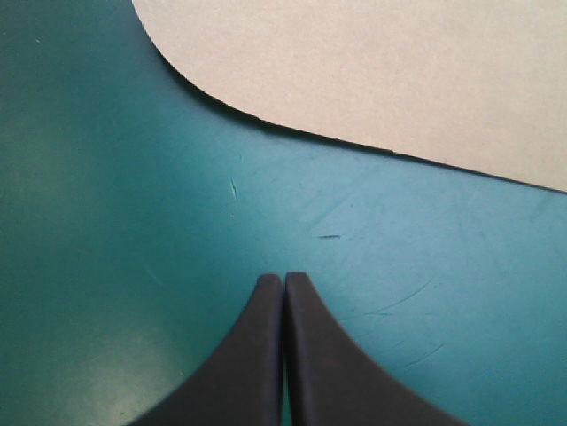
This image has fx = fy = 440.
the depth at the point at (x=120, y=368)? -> 19.3 centimeters.
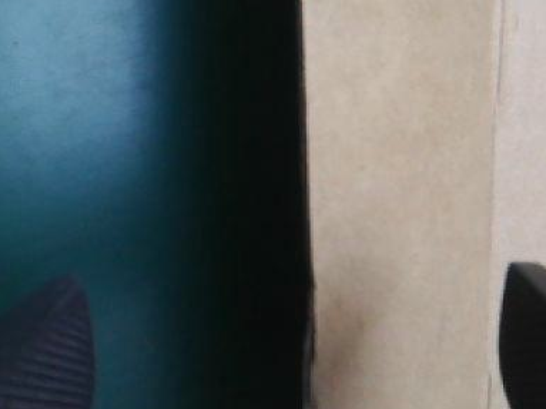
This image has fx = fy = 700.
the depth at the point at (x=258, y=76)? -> 16.9 centimeters.
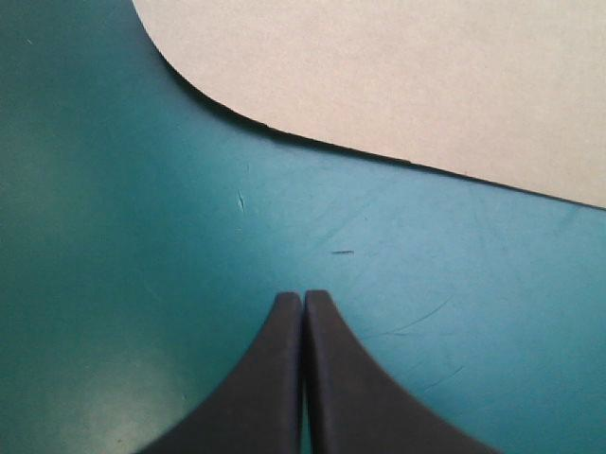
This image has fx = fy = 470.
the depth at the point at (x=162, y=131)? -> 22.0 centimeters.
